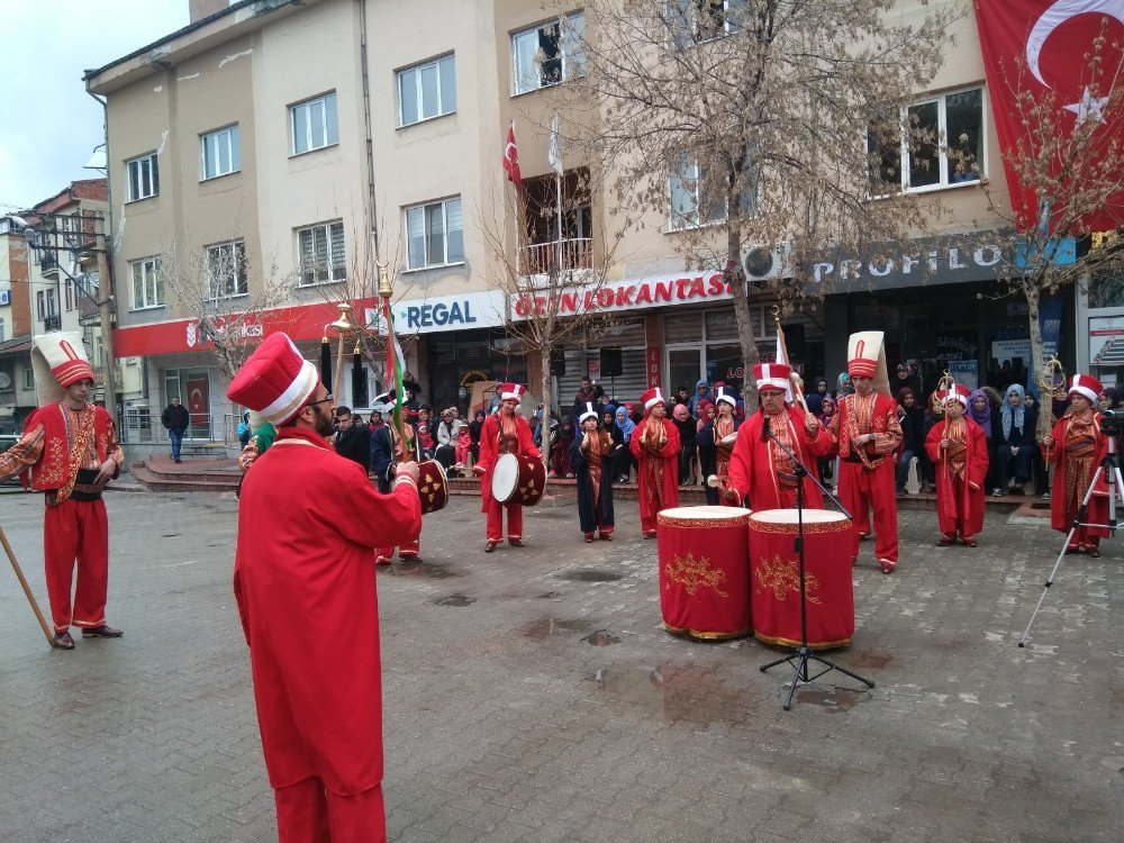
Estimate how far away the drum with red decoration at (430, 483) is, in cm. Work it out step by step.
Edges: (428, 459), (437, 511)
Actual size ≈ 36.1 cm
Apparent size = √((437 − 428)² + (511 − 459)²) = 53 px
Focal length ≈ 900 px
Distance = focal length × actual size ÷ apparent size = 900 × 36.1 ÷ 53 = 613.0 cm
